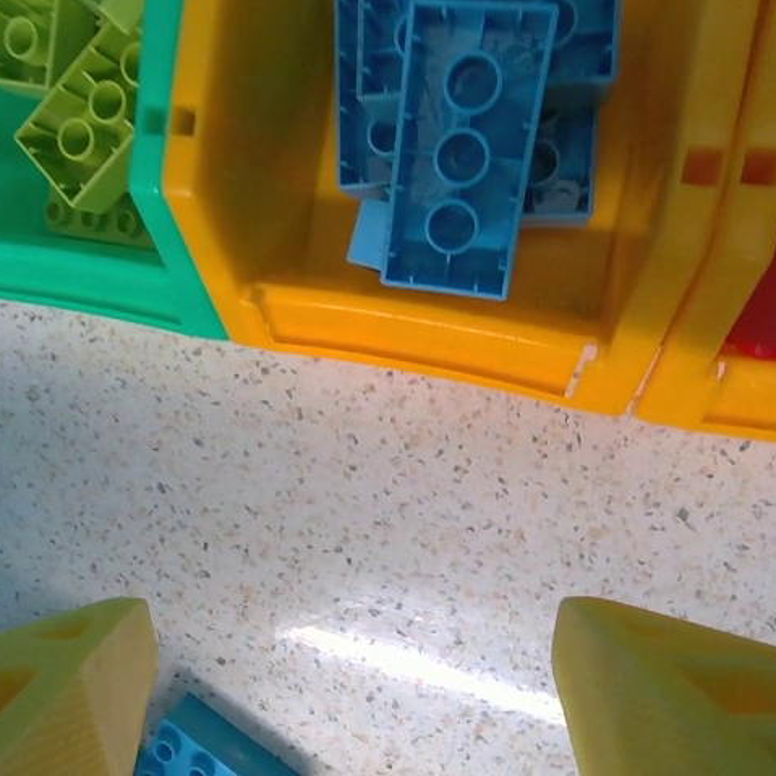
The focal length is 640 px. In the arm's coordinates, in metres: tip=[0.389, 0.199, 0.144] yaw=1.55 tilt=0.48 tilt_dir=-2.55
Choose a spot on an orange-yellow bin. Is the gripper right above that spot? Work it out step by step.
Orange-yellow bin: at (266, 221)
Where the gripper would land: (461, 467)
Error right in the image ≈ -0.052 m
Error up in the image ≈ 0.079 m
Image right, in the arm's axes = (cos(yaw), sin(yaw)) = (cos(1.55), sin(1.55)) = (0.021, 1.000)
Image up, in the arm's axes = (-sin(yaw), cos(yaw)) = (-1.000, 0.021)
Move = error right × image right + error up × image up = -0.052 × (0.021, 1.000) + 0.079 × (-1.000, 0.021) = (-0.080, -0.050) m
Goal = tip + move = (0.389, 0.199) + (-0.080, -0.050) = (0.309, 0.149) m
Distance to move = √((-0.080)² + (-0.050)²) = 0.094 m
Lined up (within 0.02 m)? 0.094 ≥ 0.02, so no
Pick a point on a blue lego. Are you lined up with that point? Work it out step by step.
Blue lego: at (478, 54)
Where the gripper would land: (461, 467)
Error right in the image ≈ 0.013 m
Error up in the image ≈ 0.104 m
Image right, in the arm's axes = (cos(yaw), sin(yaw)) = (cos(1.55), sin(1.55)) = (0.021, 1.000)
Image up, in the arm's axes = (-sin(yaw), cos(yaw)) = (-1.000, 0.021)
Move = error right × image right + error up × image up = 0.013 × (0.021, 1.000) + 0.104 × (-1.000, 0.021) = (-0.104, 0.015) m
Goal = tip + move = (0.389, 0.199) + (-0.104, 0.015) = (0.285, 0.214) m
Distance to move = √((-0.104)² + 0.015²) = 0.105 m
Lined up (within 0.02 m)? 0.105 ≥ 0.02, so no
